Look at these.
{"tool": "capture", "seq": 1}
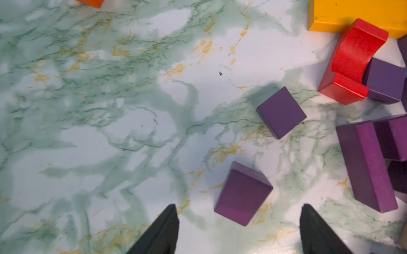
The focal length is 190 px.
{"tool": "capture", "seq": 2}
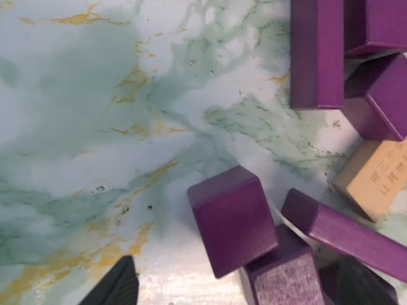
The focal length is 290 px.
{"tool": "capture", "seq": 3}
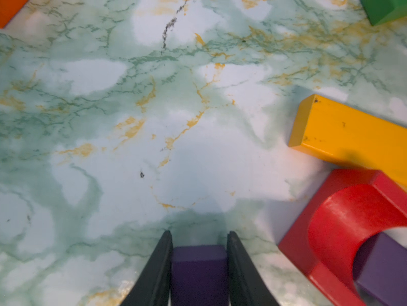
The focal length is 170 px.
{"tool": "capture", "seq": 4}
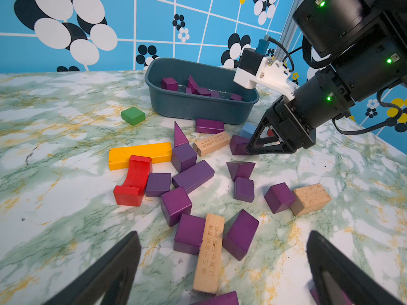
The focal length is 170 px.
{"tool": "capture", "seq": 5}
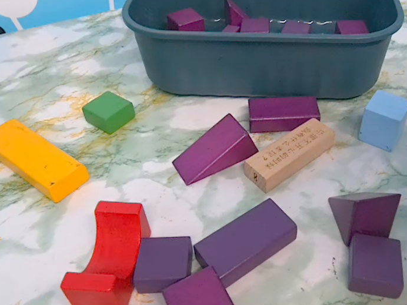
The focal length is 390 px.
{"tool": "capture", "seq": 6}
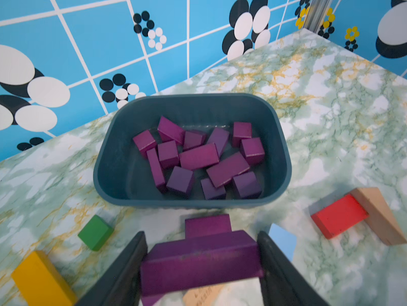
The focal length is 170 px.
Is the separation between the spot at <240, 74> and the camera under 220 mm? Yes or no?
no

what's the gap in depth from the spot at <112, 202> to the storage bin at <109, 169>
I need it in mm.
40 mm

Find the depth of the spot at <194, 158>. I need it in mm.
257 mm

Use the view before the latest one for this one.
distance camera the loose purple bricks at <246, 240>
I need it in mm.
242 mm

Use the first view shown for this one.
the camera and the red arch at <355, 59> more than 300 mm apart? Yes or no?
no

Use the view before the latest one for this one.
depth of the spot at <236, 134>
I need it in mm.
304 mm

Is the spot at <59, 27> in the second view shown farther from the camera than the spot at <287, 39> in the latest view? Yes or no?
no

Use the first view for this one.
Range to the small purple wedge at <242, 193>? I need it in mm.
134 mm

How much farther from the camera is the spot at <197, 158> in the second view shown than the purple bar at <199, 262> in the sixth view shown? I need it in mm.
63 mm

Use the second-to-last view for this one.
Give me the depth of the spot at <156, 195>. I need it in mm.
296 mm

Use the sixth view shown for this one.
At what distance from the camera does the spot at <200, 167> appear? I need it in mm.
255 mm

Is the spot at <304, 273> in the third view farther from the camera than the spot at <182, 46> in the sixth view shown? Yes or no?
no

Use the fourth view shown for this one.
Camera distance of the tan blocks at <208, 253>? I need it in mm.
199 mm

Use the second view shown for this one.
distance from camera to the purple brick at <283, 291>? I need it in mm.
128 mm

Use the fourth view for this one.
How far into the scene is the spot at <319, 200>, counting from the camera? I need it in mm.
252 mm

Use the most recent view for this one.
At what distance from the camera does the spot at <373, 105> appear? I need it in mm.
337 mm

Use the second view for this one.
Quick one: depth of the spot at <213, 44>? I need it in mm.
144 mm

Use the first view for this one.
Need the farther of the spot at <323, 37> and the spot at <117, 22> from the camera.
the spot at <117, 22>

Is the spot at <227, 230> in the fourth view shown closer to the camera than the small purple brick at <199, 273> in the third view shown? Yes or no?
no

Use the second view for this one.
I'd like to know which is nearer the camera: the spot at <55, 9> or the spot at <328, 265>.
the spot at <55, 9>

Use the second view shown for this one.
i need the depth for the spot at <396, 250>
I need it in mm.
137 mm

